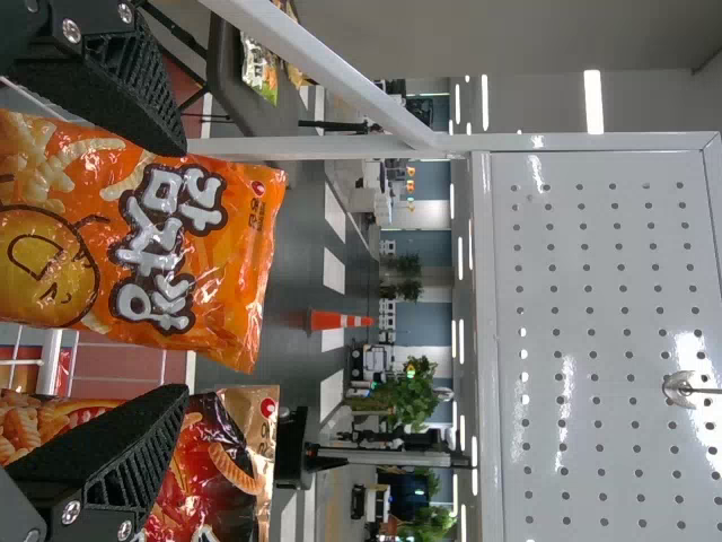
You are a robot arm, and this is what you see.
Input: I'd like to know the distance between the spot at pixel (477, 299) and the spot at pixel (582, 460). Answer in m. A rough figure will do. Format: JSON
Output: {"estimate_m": 0.12}
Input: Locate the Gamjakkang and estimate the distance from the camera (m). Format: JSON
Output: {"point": [146, 243], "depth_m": 0.28}
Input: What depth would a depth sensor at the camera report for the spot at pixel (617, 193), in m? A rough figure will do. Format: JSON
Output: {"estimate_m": 0.31}
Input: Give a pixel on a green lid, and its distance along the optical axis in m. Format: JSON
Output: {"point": null, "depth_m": null}
